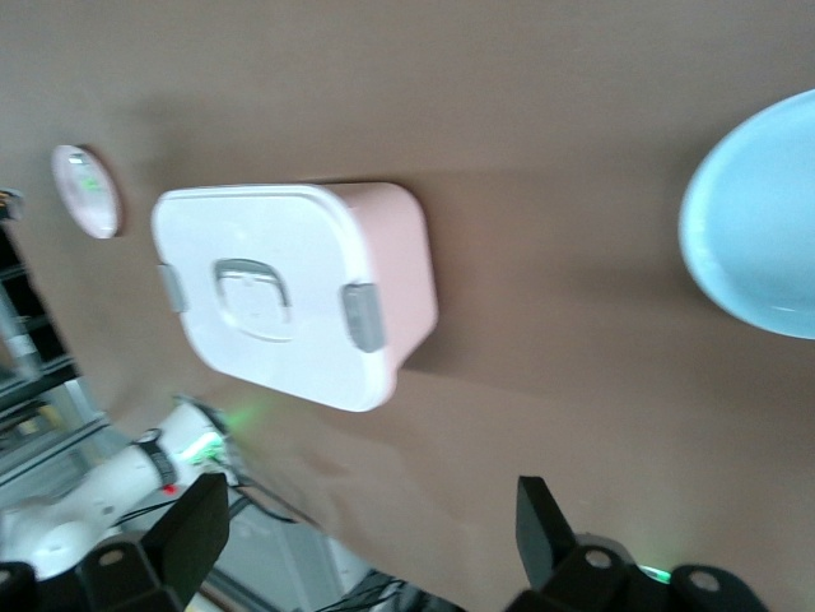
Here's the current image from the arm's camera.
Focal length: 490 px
range to the blue plate at (748, 207) from gripper tips = 37 centimeters.
